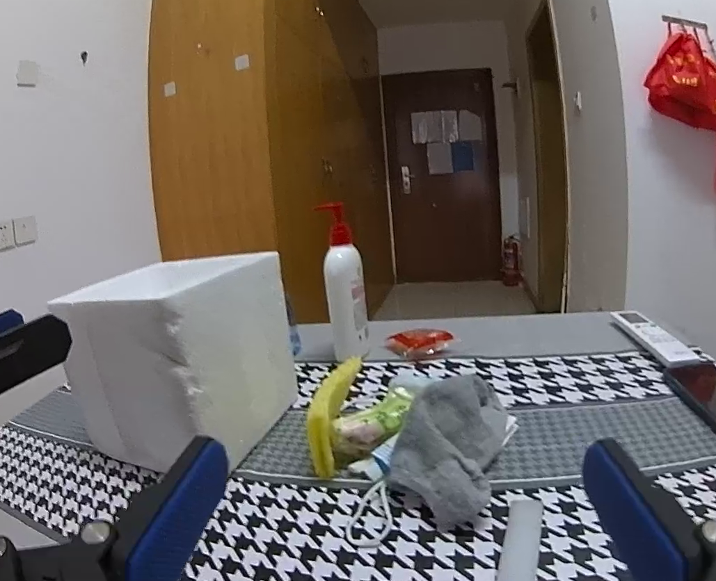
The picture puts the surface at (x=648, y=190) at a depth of 115 cm.
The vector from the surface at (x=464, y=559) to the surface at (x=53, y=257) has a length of 148 cm.
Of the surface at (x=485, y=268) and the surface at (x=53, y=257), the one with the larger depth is the surface at (x=485, y=268).
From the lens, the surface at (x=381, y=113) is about 381 cm away.
